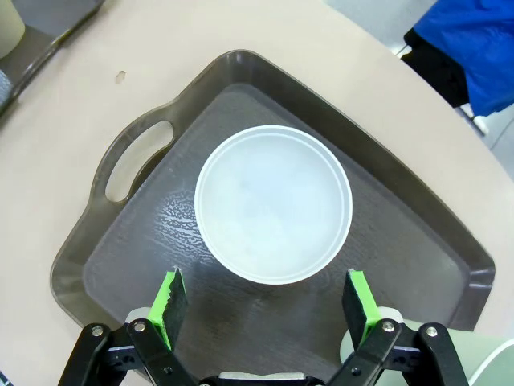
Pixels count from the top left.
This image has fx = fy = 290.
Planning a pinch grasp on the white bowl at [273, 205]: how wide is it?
Probably around 11.3 cm.
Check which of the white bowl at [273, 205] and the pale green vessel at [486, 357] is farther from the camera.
The white bowl is more distant.
